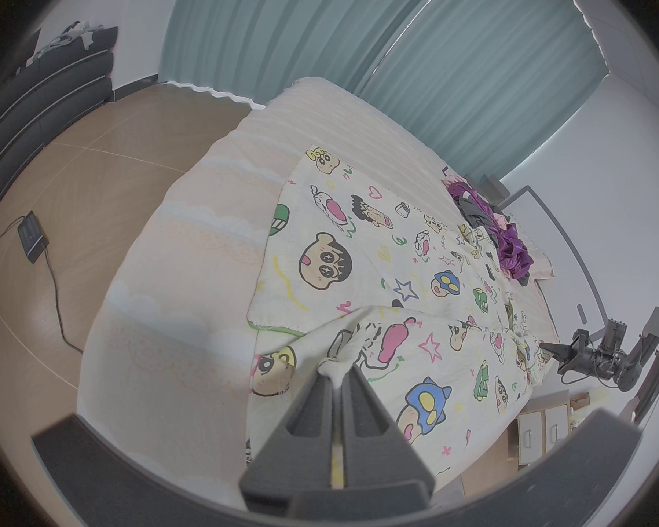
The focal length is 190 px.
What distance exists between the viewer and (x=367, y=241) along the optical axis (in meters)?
0.190

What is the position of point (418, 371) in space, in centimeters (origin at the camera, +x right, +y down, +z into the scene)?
(5.8, 7.1, 10.7)

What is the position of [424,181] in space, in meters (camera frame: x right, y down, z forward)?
(0.250, -0.219, 0.446)

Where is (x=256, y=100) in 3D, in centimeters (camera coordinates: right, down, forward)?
(-57.9, -127.1, 114.1)

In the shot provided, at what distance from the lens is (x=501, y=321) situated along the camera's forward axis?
26.0cm

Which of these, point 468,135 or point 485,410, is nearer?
point 485,410

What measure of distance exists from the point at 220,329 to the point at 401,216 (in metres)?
0.252

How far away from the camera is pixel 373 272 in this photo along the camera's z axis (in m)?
0.154

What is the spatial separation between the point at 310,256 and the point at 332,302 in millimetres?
37

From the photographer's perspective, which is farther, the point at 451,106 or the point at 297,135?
the point at 451,106

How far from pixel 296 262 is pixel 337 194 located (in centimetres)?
11.6

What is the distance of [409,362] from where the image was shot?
0.353 ft

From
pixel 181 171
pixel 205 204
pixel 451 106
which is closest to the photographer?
pixel 205 204

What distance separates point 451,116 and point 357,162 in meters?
1.601

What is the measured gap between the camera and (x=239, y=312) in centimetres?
10.0

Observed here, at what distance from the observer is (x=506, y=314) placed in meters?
0.281

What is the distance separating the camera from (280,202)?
0.515 feet

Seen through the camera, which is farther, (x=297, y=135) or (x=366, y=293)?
(x=297, y=135)

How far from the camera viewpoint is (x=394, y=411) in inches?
3.46

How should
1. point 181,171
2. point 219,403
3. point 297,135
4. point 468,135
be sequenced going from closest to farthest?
1. point 219,403
2. point 297,135
3. point 181,171
4. point 468,135

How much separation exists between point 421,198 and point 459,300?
0.766 ft

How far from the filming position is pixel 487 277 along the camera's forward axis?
1.083 ft

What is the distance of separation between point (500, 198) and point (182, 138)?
2.597 metres
